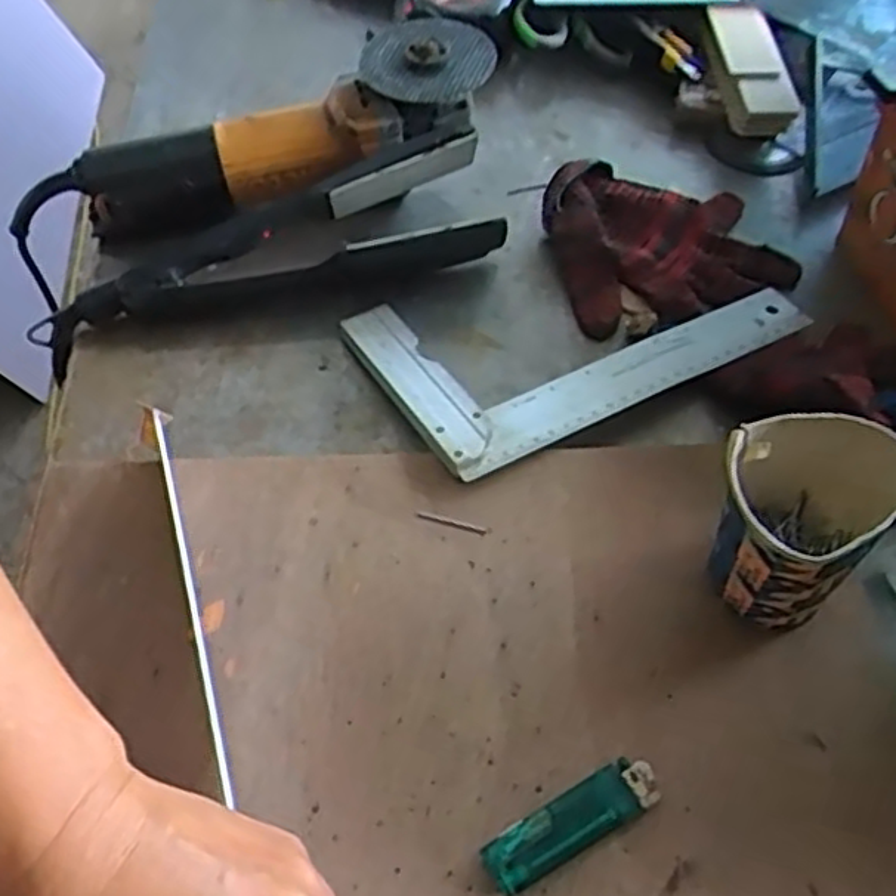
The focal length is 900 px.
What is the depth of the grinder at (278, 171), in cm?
59.3
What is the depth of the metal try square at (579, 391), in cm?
55.0
